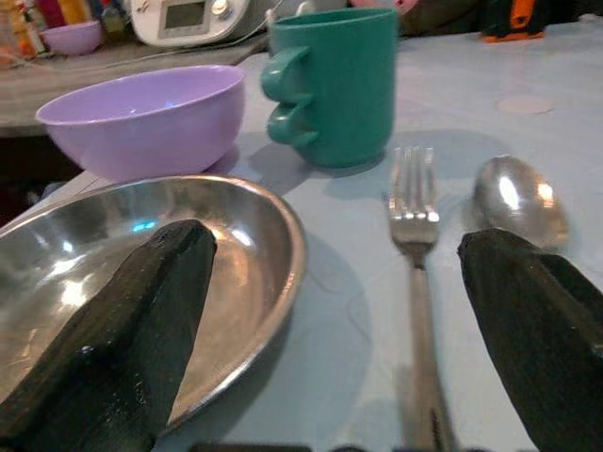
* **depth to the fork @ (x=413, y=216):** 204 mm
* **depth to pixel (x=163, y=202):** 212 mm
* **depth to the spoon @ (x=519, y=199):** 177 mm
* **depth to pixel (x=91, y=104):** 296 mm
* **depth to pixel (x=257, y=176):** 270 mm
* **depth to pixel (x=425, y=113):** 343 mm
